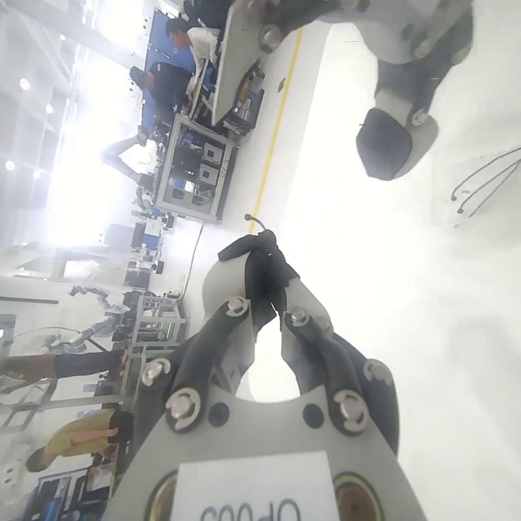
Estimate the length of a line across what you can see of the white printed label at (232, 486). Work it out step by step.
Actual size ≈ 3.4 cm
Edges: (176, 486), (332, 486)
Size in the image = 332 - 176 = 156 px
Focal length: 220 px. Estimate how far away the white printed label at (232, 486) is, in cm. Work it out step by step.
Depth = focal length * actual size / size in the image = 220 * 3.4 / 156 = 4.8 cm
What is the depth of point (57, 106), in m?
4.826
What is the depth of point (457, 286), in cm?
25.0
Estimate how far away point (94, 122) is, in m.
4.867
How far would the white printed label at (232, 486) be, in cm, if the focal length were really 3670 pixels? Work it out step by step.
Depth = focal length * actual size / size in the image = 3670 * 3.4 / 156 = 80.0 cm
